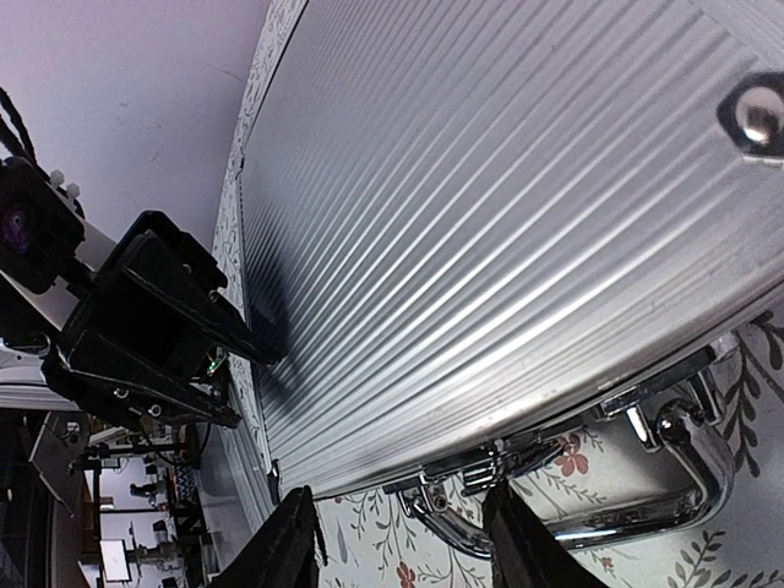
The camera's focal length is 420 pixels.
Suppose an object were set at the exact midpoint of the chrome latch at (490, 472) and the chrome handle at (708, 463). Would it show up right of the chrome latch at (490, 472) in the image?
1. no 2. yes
2
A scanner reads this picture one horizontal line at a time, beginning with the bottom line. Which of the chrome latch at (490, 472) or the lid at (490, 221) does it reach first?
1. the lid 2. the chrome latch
2
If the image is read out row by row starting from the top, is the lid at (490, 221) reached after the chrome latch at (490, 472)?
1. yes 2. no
2
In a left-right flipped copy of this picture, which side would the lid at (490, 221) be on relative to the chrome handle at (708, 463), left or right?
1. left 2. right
2
